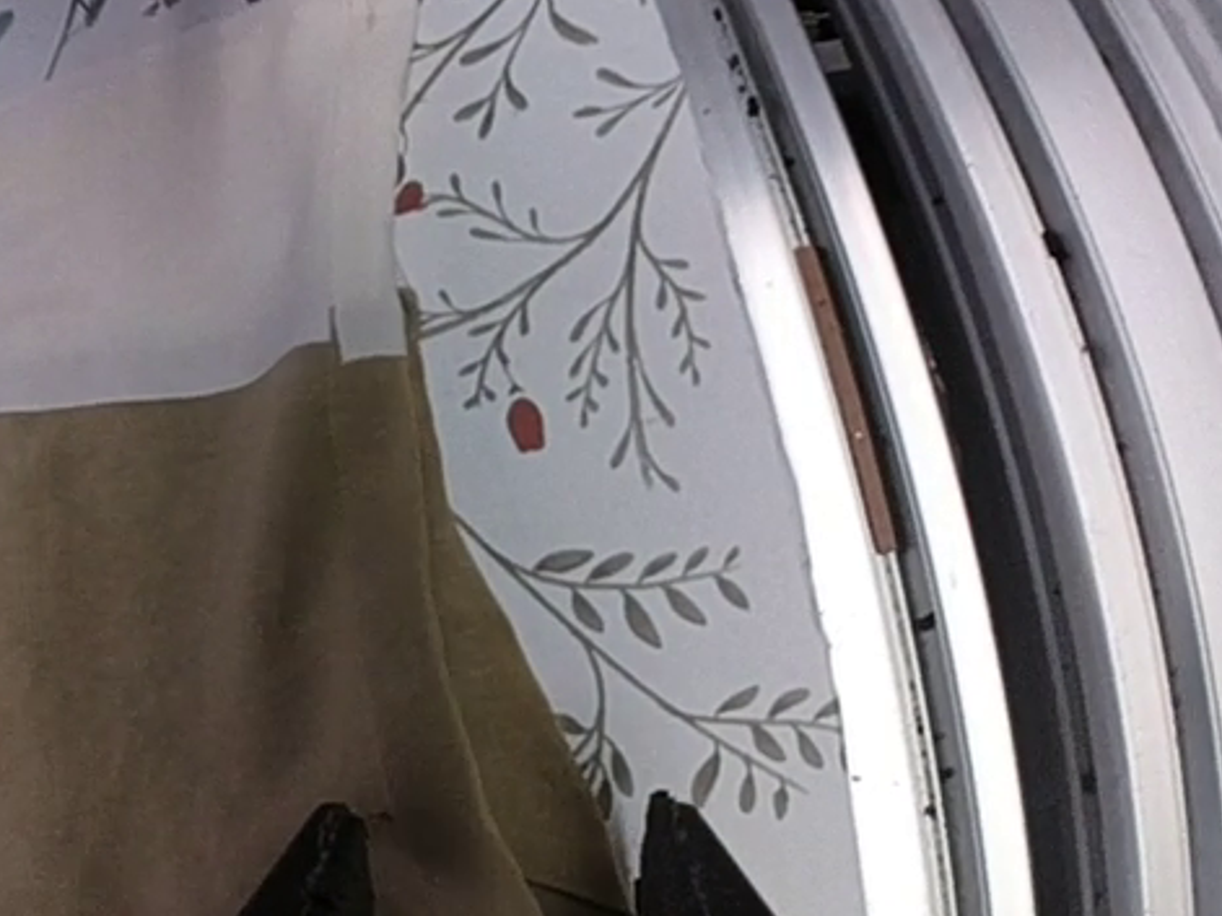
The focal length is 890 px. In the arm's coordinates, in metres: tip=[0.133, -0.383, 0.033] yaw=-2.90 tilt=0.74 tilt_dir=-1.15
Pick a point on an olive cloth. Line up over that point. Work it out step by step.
Olive cloth: pixel (115, 626)
Where the gripper would land: (528, 815)
Offset right in the picture ≈ -0.067 m
Offset up in the picture ≈ 0.024 m
Picture right, in the arm's axes = (cos(yaw), sin(yaw)) = (cos(-2.90), sin(-2.90)) = (-0.971, -0.239)
Picture up, in the arm's axes = (-sin(yaw), cos(yaw)) = (0.239, -0.971)
Move = offset right * picture right + offset up * picture up = -0.067 * (-0.971, -0.239) + 0.024 * (0.239, -0.971) = (0.071, -0.007) m
Goal = tip + move = (0.133, -0.383) + (0.071, -0.007) = (0.204, -0.390) m
Length of the move = sqrt(0.071^2 + (-0.007)^2) = 0.071 m
Lined up before moving (within 0.02 m)? 0.071 >= 0.02, so no
